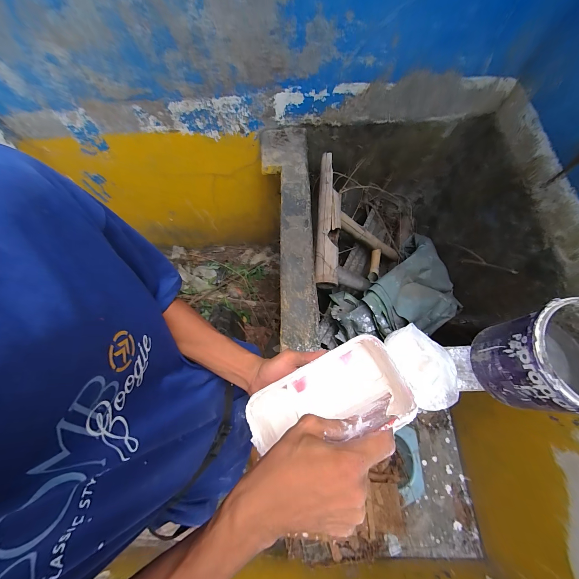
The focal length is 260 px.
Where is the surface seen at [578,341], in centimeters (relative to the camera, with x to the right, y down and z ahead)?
(55.8, 10.1, 49.3)

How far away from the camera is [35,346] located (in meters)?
0.176

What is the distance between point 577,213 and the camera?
0.608 metres

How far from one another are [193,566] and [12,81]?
1.209 m

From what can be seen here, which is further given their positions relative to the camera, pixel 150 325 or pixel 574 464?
pixel 574 464

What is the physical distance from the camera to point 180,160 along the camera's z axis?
3.390 ft

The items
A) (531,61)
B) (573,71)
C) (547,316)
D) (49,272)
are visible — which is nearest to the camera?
(49,272)

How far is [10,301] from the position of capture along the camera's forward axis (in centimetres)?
16.9

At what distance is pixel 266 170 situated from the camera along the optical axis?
2.735 feet

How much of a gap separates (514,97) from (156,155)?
48.22 inches

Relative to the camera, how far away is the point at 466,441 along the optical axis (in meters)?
1.028

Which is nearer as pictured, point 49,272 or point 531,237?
point 49,272

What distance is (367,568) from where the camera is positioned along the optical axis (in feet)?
3.066

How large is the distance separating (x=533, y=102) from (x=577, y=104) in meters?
0.148

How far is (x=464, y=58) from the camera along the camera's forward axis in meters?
0.702

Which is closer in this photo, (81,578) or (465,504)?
(81,578)

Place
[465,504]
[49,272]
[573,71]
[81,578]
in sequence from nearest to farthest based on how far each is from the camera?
[49,272]
[81,578]
[573,71]
[465,504]

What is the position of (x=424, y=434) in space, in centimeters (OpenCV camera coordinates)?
(58.0, 62.3, 109.4)

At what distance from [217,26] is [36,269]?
0.767 metres

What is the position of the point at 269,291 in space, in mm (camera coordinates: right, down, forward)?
(-122, 10, 1548)

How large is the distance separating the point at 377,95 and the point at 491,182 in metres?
0.487

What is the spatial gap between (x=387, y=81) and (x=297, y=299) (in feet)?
2.273

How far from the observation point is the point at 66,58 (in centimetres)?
67.5
